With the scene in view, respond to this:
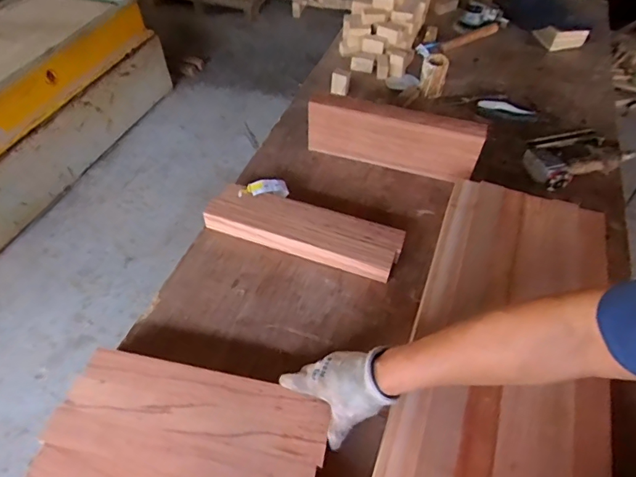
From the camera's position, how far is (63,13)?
1646 millimetres

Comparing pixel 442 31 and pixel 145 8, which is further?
pixel 145 8

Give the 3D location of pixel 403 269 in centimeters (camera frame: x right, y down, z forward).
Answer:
(16.2, 5.8, 82.1)

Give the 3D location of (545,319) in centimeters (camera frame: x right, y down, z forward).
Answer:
(22.7, 8.1, 43.6)

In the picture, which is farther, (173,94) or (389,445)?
(173,94)

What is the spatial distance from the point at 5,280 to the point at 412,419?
1.648m

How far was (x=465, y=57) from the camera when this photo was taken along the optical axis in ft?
3.800

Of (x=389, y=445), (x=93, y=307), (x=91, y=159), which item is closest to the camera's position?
(x=389, y=445)

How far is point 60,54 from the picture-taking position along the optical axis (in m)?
1.595

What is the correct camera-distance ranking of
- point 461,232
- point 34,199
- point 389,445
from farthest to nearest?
point 34,199 → point 461,232 → point 389,445

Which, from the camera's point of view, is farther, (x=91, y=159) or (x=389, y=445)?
(x=91, y=159)

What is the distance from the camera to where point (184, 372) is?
0.650m

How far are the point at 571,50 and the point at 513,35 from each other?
8.06 inches

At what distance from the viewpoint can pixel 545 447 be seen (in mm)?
545

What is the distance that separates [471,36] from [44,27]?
1.509 m

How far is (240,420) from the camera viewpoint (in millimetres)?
612

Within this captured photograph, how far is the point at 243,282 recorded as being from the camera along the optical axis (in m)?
0.805

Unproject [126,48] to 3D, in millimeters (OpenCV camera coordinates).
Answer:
(-789, -779, 1788)

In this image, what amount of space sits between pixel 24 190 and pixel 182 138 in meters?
0.662

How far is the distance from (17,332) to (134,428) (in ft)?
3.863

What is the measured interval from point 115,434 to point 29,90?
4.864 feet

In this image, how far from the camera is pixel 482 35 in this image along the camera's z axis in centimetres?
120.4

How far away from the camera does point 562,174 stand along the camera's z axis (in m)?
0.916
